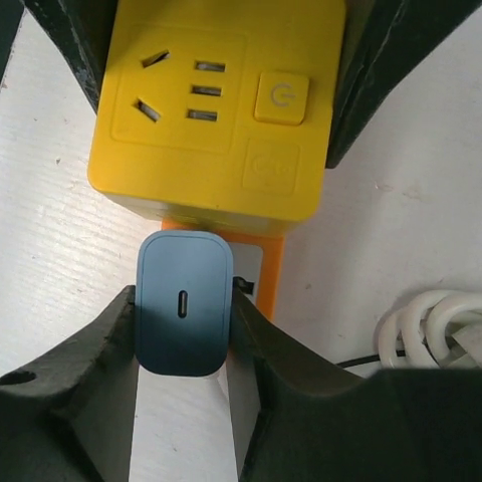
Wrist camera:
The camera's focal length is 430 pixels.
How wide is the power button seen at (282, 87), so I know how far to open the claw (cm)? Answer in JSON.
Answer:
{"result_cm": 1.2}
